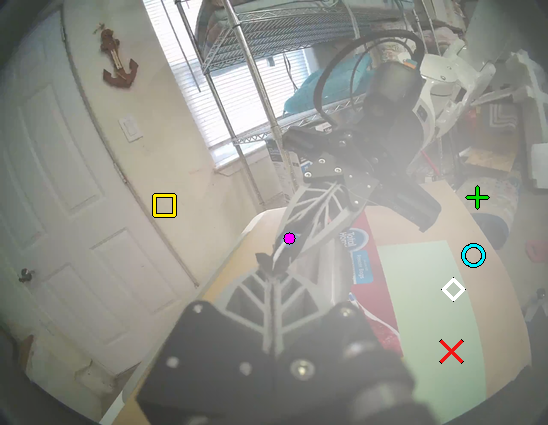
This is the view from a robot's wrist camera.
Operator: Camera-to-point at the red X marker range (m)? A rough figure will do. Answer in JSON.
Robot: {"answer_m": 0.16}
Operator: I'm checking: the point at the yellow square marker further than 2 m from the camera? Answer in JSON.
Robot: {"answer": false}
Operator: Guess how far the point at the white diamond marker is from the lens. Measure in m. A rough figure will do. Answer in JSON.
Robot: {"answer_m": 0.21}
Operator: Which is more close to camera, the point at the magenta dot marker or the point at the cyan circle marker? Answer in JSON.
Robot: {"answer": "point at the magenta dot marker"}
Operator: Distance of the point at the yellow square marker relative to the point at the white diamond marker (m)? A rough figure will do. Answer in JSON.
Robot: {"answer_m": 1.10}
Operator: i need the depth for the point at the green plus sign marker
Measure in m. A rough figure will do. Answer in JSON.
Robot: {"answer_m": 1.21}
